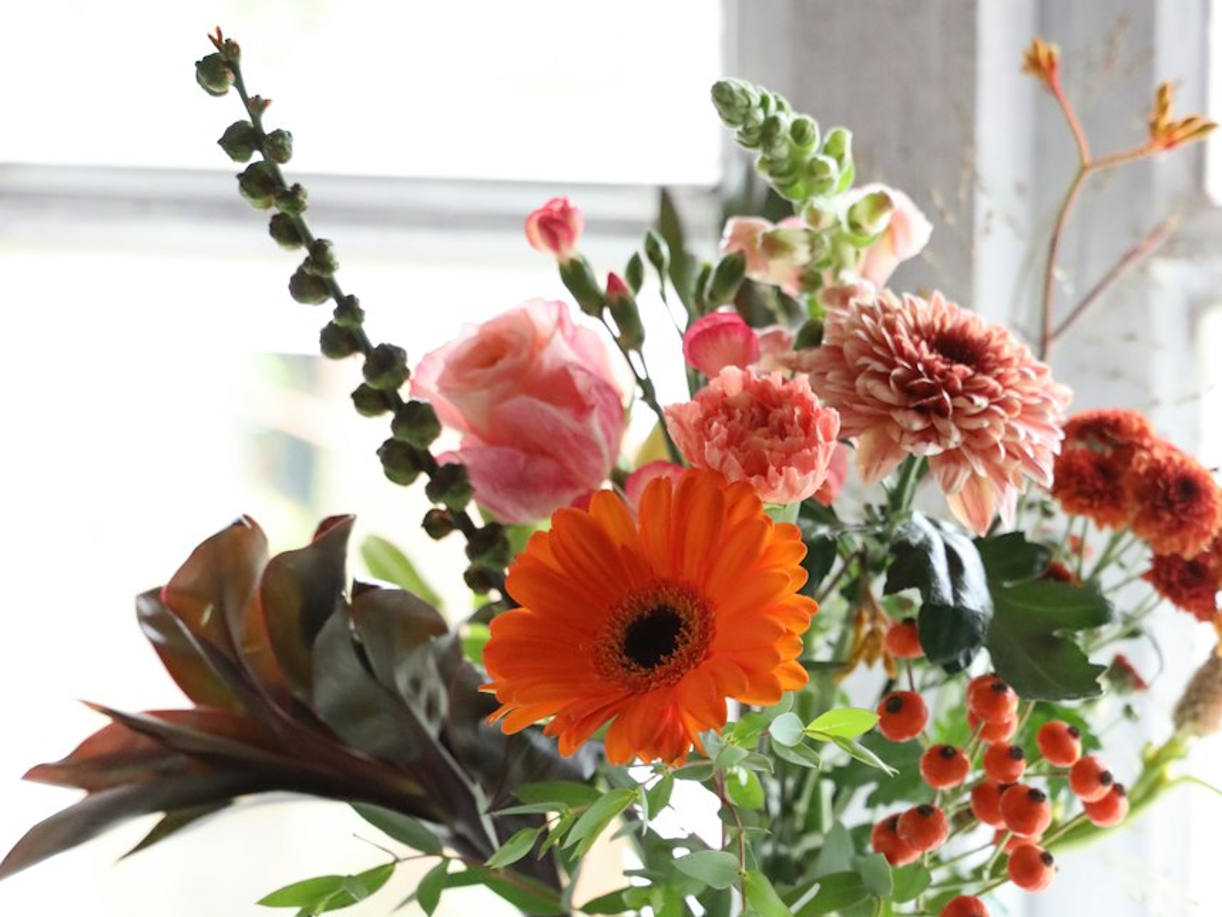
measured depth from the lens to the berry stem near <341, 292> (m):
1.23
